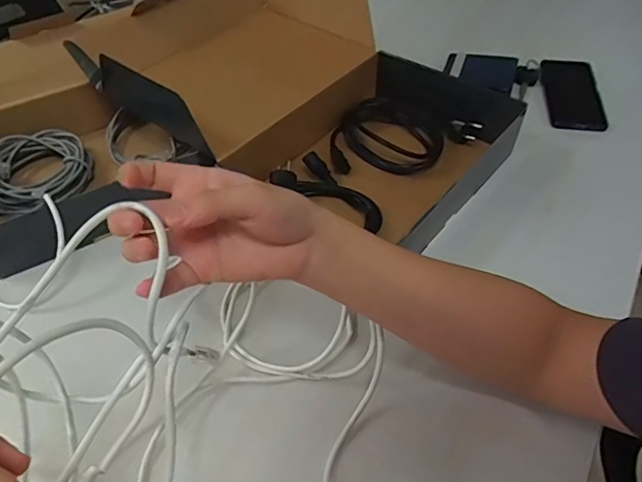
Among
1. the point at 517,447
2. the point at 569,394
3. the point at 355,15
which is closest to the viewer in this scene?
the point at 569,394

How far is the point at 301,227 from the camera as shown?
1.142ft

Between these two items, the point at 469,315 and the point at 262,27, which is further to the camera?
the point at 262,27

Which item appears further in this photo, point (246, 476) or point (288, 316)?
point (288, 316)

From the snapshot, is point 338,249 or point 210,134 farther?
point 210,134

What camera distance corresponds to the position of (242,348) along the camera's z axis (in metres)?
0.507

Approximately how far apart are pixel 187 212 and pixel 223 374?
0.768 feet

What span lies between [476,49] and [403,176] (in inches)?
68.06

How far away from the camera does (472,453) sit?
466 mm

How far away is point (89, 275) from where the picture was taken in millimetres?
551

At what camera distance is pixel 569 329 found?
422 millimetres

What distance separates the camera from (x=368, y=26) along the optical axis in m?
0.741

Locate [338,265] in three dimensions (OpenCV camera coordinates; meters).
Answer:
(0.013, 0.018, 0.383)

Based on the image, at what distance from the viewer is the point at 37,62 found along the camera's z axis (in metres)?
0.839

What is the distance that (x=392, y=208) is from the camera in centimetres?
67.0

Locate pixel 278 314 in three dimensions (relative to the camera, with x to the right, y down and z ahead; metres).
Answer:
(-0.045, 0.077, 0.531)

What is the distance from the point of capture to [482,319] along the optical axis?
0.425m

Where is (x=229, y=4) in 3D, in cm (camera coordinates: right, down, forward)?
(-14.8, -38.2, 81.3)

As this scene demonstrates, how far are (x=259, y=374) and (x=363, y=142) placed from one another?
14.26 inches

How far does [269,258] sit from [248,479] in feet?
0.713

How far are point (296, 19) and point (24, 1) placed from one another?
53.7 cm

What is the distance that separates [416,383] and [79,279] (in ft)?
1.230

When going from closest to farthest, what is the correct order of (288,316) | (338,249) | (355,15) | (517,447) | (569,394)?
(338,249)
(569,394)
(517,447)
(288,316)
(355,15)
